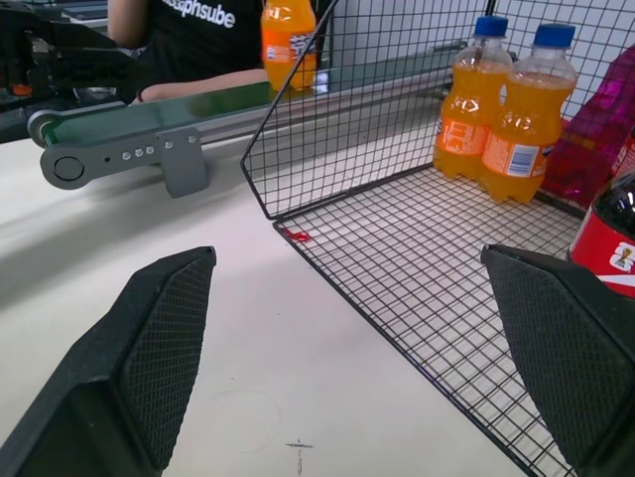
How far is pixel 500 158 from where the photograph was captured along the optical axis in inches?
14.67

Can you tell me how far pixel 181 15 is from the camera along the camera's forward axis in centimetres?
86.6

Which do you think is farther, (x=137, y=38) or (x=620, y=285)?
(x=137, y=38)

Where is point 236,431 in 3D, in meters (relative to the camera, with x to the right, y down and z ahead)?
(-0.042, 0.106, 0.212)

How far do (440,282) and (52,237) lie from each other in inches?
13.43

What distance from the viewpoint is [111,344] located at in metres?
0.061

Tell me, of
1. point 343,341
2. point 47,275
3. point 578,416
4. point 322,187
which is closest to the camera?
point 578,416

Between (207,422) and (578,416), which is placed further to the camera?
(207,422)

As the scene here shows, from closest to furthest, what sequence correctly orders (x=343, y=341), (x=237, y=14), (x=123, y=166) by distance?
(x=343, y=341) < (x=123, y=166) < (x=237, y=14)

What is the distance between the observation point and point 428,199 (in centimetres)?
40.6

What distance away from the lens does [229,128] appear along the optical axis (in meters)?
0.410

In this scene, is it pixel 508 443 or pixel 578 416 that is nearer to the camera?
pixel 578 416

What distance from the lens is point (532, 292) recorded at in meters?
0.080

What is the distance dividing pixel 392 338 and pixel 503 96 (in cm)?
27.3

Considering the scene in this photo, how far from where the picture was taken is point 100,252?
13.13 inches

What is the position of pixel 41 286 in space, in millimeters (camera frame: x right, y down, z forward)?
(-211, 38, 300)

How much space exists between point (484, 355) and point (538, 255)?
0.194 metres

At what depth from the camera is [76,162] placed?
0.334 metres

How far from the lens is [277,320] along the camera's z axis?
0.275 m

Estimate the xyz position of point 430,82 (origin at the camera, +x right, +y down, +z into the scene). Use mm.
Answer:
(169, -224, 566)

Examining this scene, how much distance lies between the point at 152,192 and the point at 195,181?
5.0cm

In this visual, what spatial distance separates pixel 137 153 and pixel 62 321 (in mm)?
162

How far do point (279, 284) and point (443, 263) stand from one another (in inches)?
5.37
